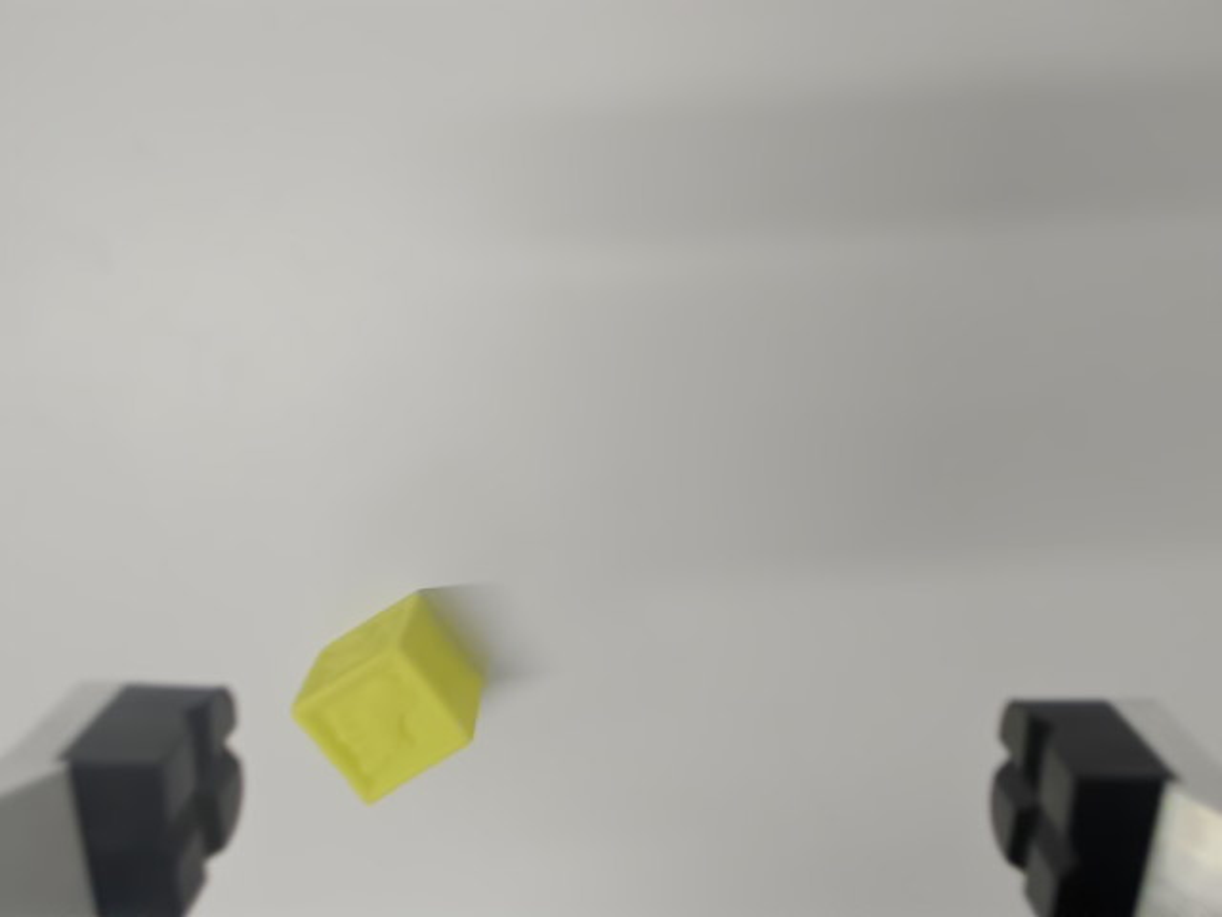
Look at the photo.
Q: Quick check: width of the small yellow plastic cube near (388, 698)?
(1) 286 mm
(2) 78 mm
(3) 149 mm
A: 2
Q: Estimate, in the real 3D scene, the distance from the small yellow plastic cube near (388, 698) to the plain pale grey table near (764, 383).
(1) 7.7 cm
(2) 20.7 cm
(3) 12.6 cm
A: 2
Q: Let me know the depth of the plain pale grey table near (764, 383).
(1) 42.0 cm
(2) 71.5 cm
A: 1
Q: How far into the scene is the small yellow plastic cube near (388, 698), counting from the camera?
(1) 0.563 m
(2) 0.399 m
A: 2
